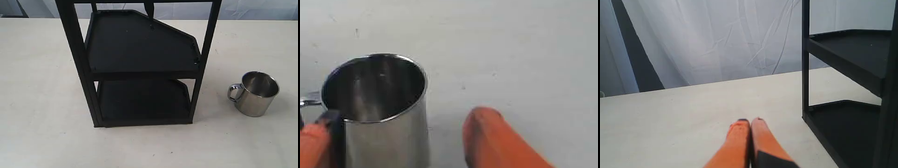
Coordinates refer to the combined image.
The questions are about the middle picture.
**how far sideways is the mug at (377,122) from the tool tip
I need it in mm.**
22 mm left.

**how much further does the gripper need to advance to be level with the mug at (377,122)
I need it in mm.**
140 mm.

